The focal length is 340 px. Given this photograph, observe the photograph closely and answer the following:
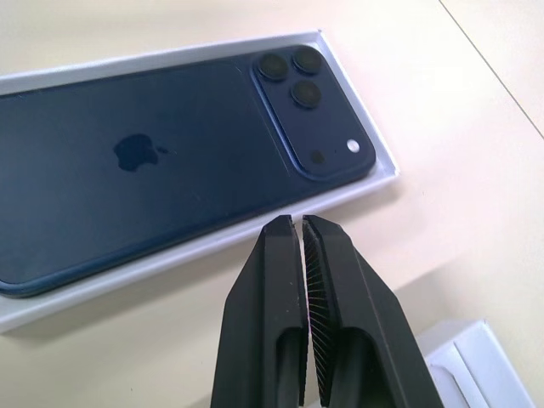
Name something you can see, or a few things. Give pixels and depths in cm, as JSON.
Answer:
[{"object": "white box", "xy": [374, 184], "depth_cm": 16.2}, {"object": "phone", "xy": [144, 169], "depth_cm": 12.7}]

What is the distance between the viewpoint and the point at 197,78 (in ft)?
0.501

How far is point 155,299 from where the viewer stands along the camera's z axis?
5.00 inches

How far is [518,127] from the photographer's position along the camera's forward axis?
21.7cm

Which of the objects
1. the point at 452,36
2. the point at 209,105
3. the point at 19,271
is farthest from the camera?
the point at 452,36

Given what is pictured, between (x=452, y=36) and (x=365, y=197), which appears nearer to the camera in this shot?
(x=365, y=197)

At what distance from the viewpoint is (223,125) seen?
147 millimetres

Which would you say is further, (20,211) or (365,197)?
(365,197)

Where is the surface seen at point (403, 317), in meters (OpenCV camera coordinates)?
(0.026, 0.022, 0.064)

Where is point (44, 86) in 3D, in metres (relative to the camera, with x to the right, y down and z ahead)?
(-0.092, -0.048, 0.136)

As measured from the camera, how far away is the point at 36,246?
113 millimetres

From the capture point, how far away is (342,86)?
0.596 ft

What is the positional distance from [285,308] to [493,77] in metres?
0.251

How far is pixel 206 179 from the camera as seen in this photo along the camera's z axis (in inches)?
5.31

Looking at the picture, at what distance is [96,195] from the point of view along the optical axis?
0.392 ft

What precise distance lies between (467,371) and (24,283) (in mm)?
167

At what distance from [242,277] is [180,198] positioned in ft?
0.218
